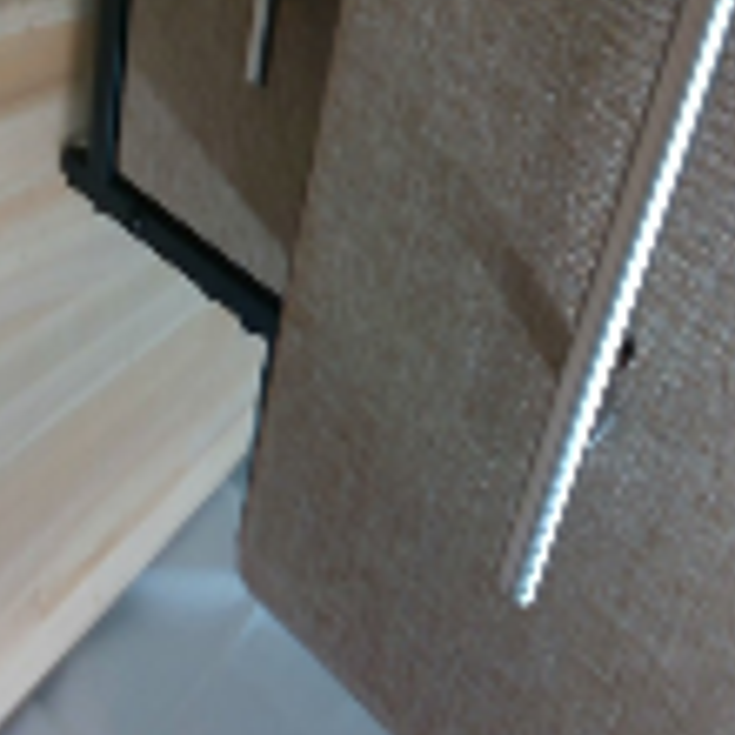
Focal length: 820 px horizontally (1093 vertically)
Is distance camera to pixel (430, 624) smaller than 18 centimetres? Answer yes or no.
No
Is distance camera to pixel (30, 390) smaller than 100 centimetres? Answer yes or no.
Yes
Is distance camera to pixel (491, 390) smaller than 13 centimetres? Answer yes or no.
No
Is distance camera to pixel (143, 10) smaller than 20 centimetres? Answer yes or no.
No
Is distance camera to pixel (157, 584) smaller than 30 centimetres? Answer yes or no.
No
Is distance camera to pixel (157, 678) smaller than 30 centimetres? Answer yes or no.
No
